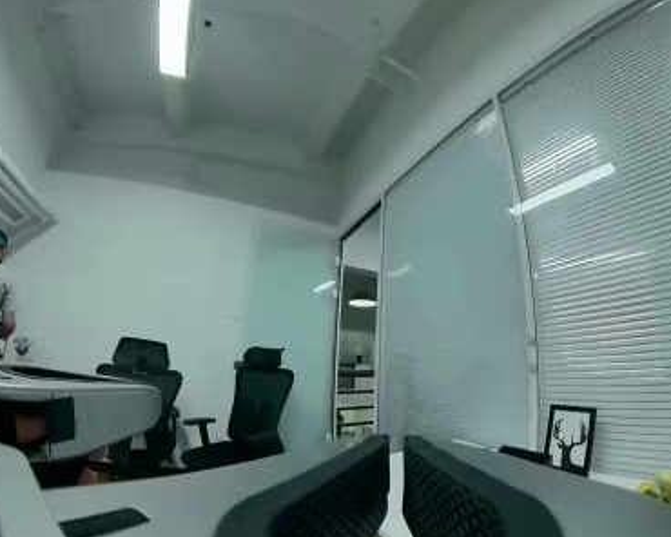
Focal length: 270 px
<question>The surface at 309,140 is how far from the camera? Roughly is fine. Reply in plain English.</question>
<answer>Relative to the camera, the surface at 309,140 sits at a depth of 2.96m.</answer>
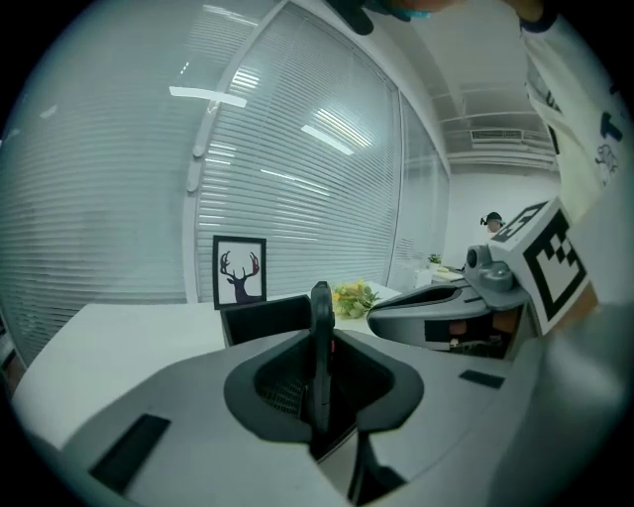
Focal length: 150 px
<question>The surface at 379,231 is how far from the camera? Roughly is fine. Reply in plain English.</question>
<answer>Relative to the camera, the surface at 379,231 sits at a depth of 0.88m.</answer>
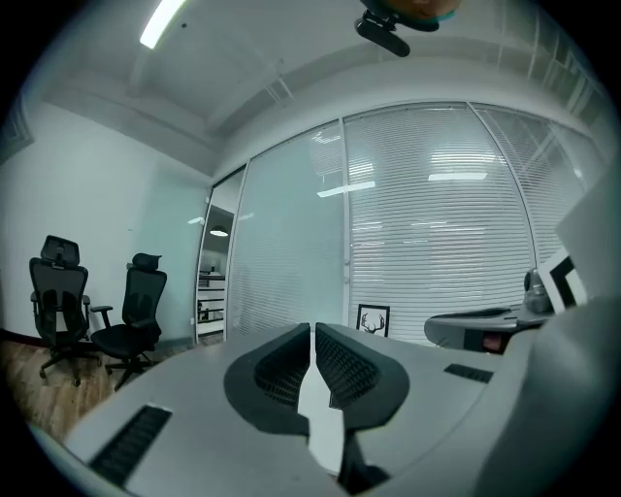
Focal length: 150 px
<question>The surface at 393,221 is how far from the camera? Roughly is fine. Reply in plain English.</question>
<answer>Relative to the camera, the surface at 393,221 sits at a depth of 0.70m.</answer>
